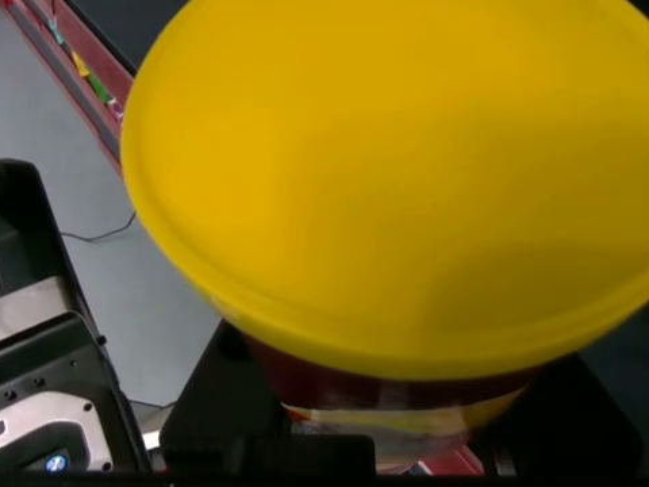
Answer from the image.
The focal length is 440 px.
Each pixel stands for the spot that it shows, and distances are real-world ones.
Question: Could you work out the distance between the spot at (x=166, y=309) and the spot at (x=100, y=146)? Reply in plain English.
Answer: Straight-line distance, the spot at (x=166, y=309) to the spot at (x=100, y=146): 69 centimetres.

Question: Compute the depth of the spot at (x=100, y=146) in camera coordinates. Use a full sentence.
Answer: The distance from the camera to the spot at (x=100, y=146) is 156 centimetres.

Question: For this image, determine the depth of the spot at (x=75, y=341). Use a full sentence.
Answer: Looking through the camera, the spot at (x=75, y=341) is about 47 centimetres away.

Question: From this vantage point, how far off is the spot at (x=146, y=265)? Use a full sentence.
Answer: The range from the camera to the spot at (x=146, y=265) is 134 centimetres.

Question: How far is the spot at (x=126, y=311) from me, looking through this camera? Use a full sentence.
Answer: The camera is separated from the spot at (x=126, y=311) by 128 centimetres.

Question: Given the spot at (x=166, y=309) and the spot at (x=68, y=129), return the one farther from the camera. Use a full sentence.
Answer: Comparing how far the spot at (x=166, y=309) and the spot at (x=68, y=129) are from the camera, the farther is the spot at (x=68, y=129).

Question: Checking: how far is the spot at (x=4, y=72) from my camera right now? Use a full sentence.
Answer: The depth of the spot at (x=4, y=72) is 183 centimetres.

